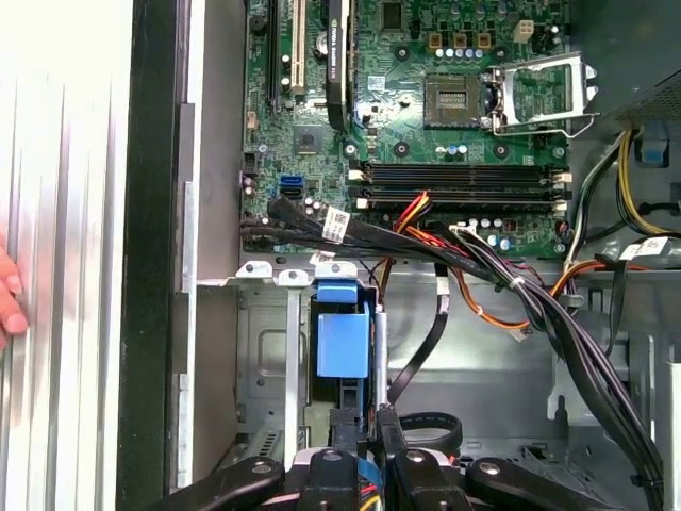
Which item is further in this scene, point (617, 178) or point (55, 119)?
point (55, 119)

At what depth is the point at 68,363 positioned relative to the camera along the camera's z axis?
0.336 m

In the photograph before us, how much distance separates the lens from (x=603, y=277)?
0.854 feet

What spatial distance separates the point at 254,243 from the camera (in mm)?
311

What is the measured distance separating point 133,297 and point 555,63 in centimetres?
31.6

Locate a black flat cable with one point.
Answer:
(426, 352)

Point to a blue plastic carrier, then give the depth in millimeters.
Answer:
(343, 339), 175 millimeters

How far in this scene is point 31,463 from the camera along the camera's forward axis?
0.334 meters

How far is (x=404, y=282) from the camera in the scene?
0.328 meters

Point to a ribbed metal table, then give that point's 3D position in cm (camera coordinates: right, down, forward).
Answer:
(59, 213), at (-22.8, -3.8, 34.1)

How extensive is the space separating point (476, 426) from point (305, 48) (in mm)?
316

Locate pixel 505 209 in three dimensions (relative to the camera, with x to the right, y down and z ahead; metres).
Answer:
(0.121, -0.036, 0.304)

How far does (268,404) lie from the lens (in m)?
0.325

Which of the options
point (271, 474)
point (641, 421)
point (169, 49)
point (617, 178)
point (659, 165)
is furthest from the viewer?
point (659, 165)

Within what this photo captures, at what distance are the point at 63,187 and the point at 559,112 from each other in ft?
1.291

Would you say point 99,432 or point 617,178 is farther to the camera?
point 99,432

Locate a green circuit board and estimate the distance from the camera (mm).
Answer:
(421,96), 319 mm

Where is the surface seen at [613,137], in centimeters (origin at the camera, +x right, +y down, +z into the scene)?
(20.8, -9.2, 31.6)

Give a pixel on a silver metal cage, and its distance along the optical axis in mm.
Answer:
(267, 352), 327 mm

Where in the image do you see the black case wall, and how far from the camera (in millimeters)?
[150,267], 161 millimeters

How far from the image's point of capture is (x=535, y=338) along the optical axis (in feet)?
1.075

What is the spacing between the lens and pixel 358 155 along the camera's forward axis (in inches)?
12.57

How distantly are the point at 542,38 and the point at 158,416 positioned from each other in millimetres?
352
